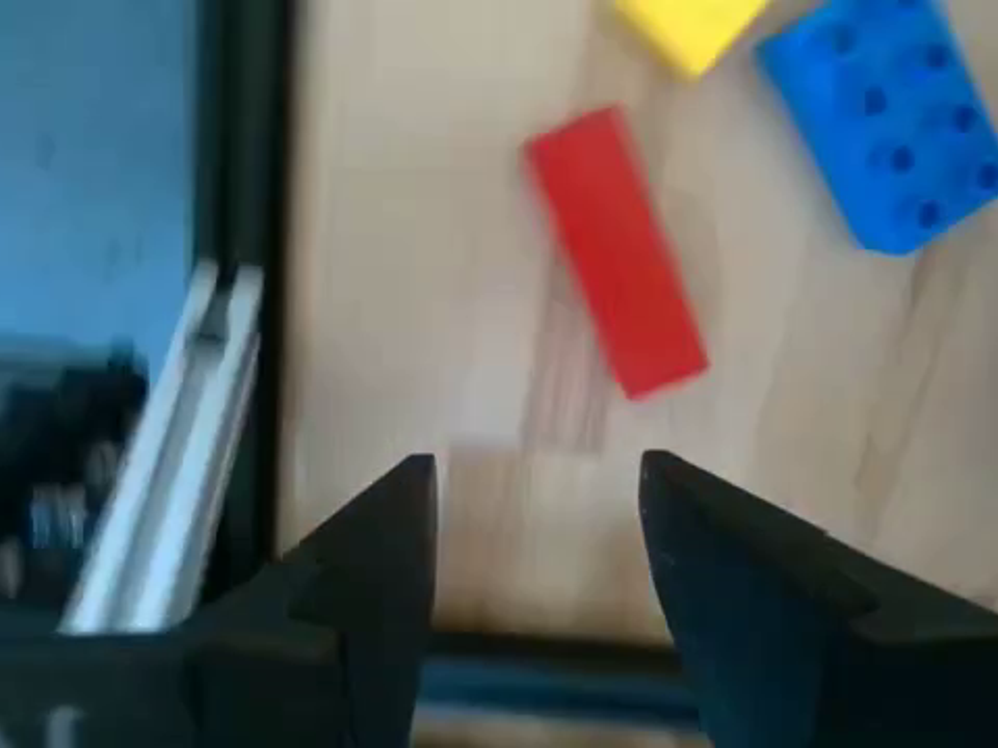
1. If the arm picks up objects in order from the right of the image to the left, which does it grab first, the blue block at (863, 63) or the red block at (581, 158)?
the blue block
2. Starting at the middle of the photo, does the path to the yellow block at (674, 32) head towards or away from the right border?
towards
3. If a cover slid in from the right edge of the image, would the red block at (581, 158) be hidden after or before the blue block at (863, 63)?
after
